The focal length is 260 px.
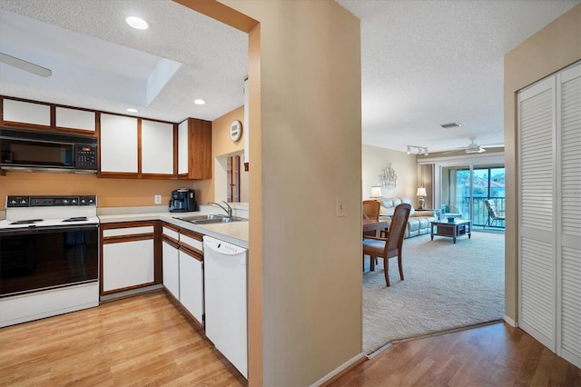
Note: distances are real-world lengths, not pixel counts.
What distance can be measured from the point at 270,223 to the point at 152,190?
9.91 ft

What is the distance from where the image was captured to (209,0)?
3.85ft

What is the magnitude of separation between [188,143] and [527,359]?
388 cm

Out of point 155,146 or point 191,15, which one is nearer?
point 191,15

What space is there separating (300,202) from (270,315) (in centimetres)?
61

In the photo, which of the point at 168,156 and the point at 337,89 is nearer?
the point at 337,89

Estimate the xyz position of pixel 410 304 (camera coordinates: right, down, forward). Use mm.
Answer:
(1217, 1125, 2645)

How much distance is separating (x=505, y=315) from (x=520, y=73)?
2068mm

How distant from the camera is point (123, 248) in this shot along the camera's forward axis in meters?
2.86

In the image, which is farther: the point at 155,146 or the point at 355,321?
the point at 155,146

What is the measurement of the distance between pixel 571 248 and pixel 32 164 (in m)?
4.64

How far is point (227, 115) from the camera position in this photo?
129 inches

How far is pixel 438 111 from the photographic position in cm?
394

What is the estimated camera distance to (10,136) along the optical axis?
2539mm

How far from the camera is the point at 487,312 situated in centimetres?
247

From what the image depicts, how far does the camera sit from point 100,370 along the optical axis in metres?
1.75

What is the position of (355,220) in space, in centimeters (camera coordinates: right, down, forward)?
(44, 18, 179)

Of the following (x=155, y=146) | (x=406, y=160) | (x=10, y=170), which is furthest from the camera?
(x=406, y=160)

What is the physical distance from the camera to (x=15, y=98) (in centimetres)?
263

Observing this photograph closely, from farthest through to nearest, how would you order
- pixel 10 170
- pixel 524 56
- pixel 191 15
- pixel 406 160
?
pixel 406 160
pixel 10 170
pixel 524 56
pixel 191 15

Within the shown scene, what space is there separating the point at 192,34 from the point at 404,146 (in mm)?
6789

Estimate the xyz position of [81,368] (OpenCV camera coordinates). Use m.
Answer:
(-1.42, 1.18, 1.77)

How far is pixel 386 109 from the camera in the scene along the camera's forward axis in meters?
3.82
